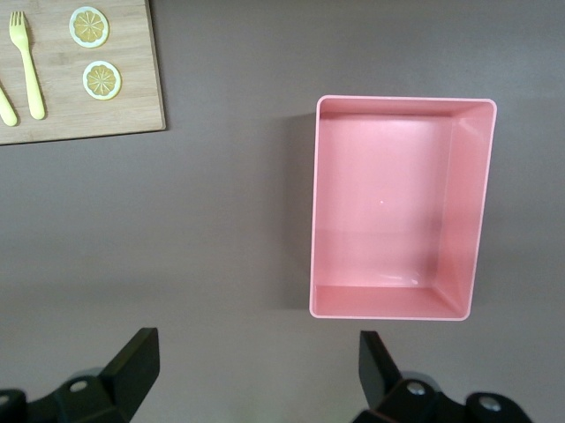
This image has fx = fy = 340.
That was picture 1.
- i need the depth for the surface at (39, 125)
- 21.7 in
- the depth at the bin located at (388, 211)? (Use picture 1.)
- 22.8 in
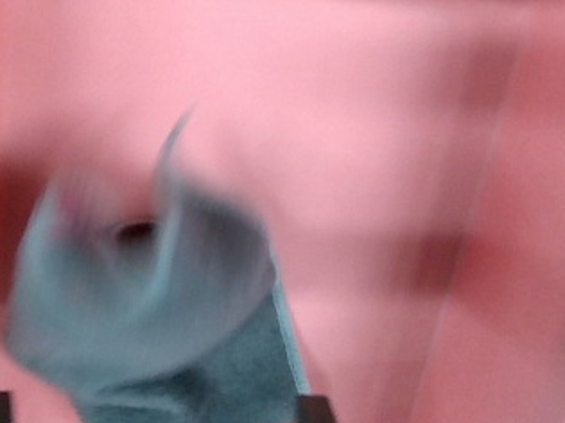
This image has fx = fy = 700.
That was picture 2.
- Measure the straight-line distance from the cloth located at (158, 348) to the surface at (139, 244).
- 2.1 in
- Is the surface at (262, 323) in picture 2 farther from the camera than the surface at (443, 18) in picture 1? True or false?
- False
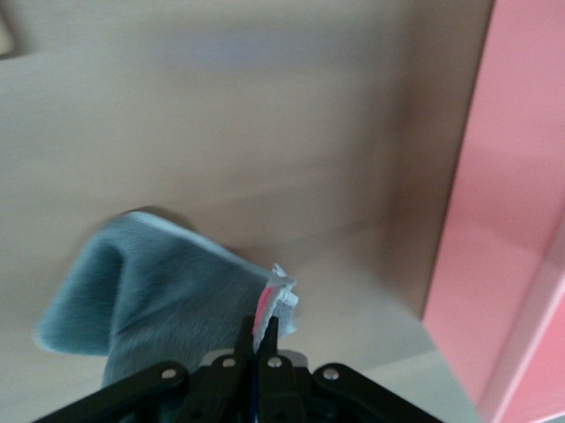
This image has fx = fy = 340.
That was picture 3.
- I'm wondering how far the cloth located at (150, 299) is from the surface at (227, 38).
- 6.3 in
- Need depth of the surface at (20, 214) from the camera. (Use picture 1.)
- 23.2 in
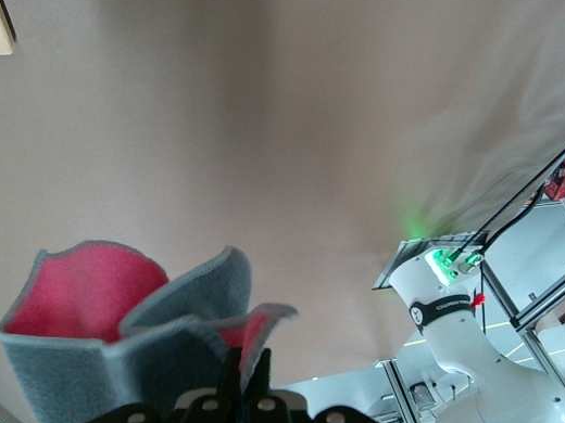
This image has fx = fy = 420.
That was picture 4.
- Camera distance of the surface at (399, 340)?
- 51.4 in
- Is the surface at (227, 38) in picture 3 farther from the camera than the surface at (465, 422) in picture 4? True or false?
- False
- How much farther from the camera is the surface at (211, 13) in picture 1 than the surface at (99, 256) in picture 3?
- 12.6 in
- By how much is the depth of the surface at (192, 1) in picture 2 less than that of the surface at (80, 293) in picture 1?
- 13.1 in
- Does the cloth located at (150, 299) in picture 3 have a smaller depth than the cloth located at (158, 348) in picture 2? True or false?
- True
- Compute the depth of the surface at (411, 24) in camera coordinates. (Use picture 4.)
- 19.1 in
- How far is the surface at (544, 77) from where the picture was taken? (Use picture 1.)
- 21.0 in
